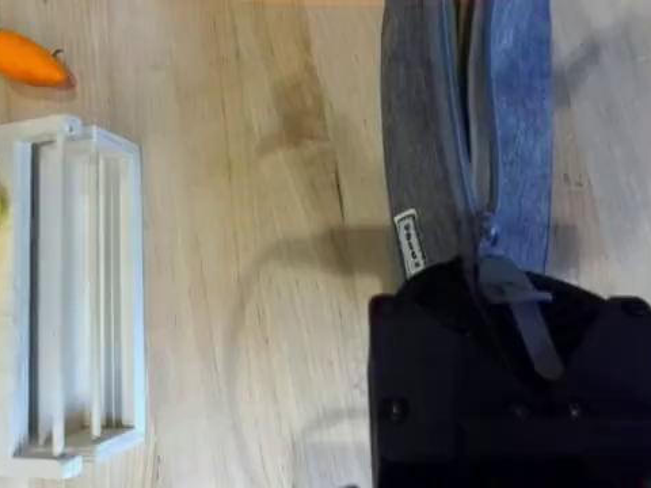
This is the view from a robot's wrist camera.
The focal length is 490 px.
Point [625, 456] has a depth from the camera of 0.089 metres.
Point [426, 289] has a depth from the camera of 0.159 metres.
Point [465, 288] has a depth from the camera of 0.159 metres.
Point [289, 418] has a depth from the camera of 0.289 metres.
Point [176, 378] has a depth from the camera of 0.309 metres.
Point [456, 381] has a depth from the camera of 0.123 metres.
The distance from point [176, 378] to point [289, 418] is 0.075 metres.
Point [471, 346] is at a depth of 0.134 metres.
